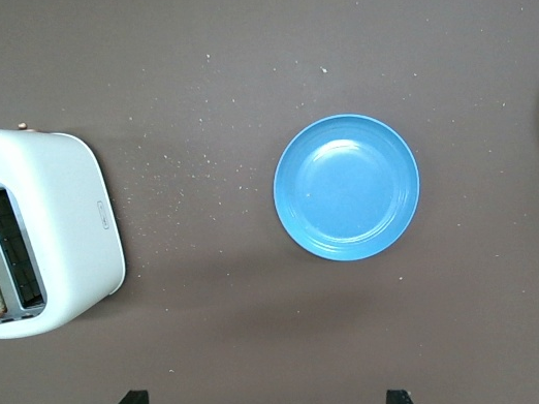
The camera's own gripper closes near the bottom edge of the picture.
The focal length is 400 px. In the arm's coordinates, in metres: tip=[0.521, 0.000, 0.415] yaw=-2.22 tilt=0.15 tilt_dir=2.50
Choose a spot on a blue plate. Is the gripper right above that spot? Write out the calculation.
Blue plate: pixel (347, 178)
Spot straight below the gripper: (286, 224)
Offset right in the image ≈ 0.085 m
Offset up in the image ≈ 0.060 m
Image right, in the arm's axes = (cos(yaw), sin(yaw)) = (cos(-2.22), sin(-2.22)) = (-0.605, -0.797)
Image up, in the arm's axes = (-sin(yaw), cos(yaw)) = (0.797, -0.605)
Move = offset right × image right + offset up × image up = 0.085 × (-0.605, -0.797) + 0.060 × (0.797, -0.605) = (-0.004, -0.104) m
Goal = tip + move = (0.521, 0.000) + (-0.004, -0.104) = (0.517, -0.104) m
Distance to move = √((-0.004)² + (-0.104)²) = 0.104 m
Lined up (within 0.02 m)? 0.104 ≥ 0.02, so no
